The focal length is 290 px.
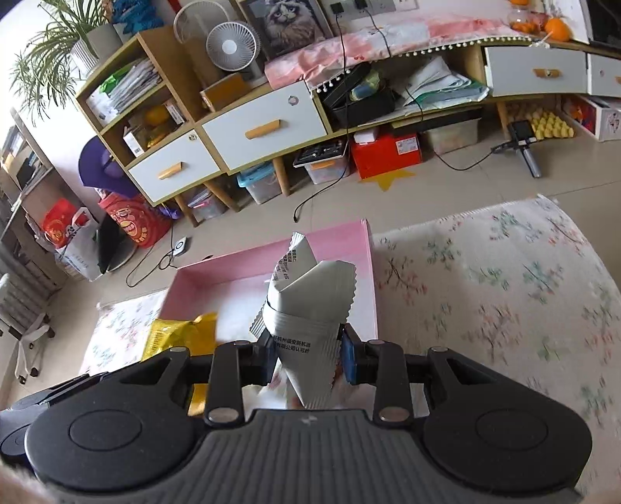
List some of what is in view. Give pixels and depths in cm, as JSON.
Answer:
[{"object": "crumpled white snack packet", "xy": [311, 306], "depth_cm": 11.7}]

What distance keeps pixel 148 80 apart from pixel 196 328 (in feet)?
2.787

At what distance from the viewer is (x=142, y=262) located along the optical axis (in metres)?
1.225

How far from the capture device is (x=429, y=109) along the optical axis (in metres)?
0.711

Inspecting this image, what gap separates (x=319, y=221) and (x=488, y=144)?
680 millimetres

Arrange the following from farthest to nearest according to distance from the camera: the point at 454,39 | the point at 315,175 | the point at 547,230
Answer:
the point at 315,175 > the point at 454,39 > the point at 547,230

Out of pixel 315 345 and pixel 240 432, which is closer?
pixel 240 432

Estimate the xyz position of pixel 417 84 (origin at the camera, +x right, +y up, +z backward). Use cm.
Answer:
(33.3, 54.7, -71.3)

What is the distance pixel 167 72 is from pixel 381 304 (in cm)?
92.2

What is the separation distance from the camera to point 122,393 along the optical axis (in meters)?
0.055

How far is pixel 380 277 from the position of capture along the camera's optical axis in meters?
0.284

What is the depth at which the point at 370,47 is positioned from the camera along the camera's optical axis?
2.083 feet

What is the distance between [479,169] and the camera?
2.530ft

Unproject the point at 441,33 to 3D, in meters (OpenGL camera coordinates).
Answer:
(0.389, 0.673, -0.572)

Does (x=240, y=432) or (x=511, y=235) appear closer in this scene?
(x=240, y=432)

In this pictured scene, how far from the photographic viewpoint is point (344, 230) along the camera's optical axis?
29.0cm

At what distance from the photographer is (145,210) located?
3.888 feet

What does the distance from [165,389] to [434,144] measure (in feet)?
3.318
